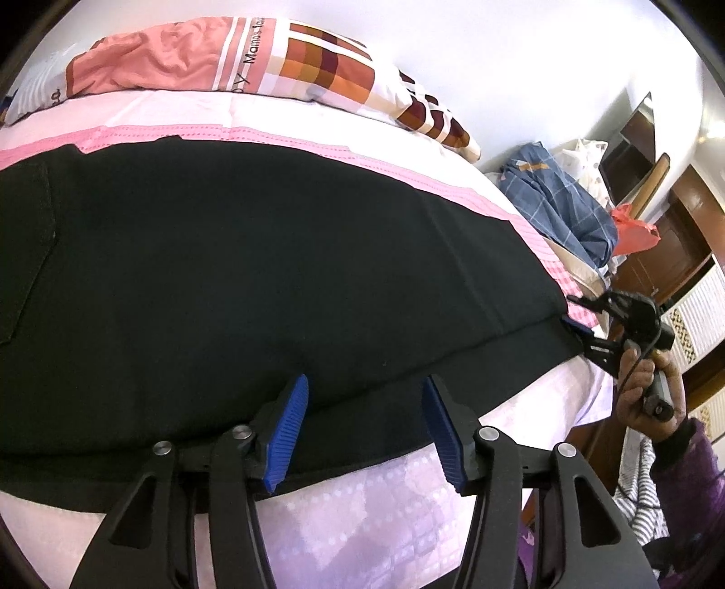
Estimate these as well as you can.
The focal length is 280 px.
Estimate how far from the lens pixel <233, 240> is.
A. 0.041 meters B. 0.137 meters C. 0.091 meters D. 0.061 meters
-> B. 0.137 meters
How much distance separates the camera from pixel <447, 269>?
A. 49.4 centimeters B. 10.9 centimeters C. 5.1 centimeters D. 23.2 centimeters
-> D. 23.2 centimeters
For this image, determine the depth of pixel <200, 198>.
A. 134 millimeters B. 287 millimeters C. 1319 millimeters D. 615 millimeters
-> A. 134 millimeters
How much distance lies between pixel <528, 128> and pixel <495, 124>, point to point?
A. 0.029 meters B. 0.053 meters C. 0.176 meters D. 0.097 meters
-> C. 0.176 meters
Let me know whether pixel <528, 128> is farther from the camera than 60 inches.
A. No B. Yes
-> A. No
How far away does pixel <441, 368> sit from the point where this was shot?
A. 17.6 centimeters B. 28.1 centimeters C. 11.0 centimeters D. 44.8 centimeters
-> A. 17.6 centimeters
